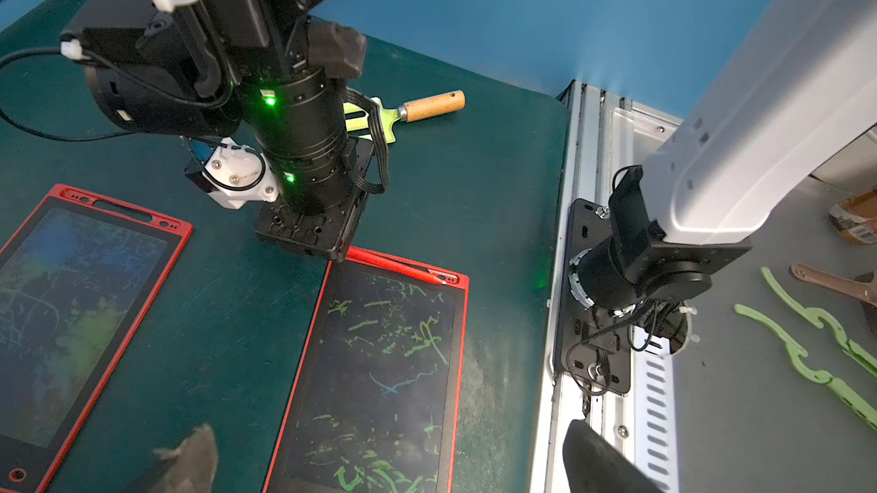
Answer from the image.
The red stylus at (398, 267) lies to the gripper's right.
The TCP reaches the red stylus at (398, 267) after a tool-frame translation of 0.011 m to the right, 0.102 m down and 0.237 m forward.
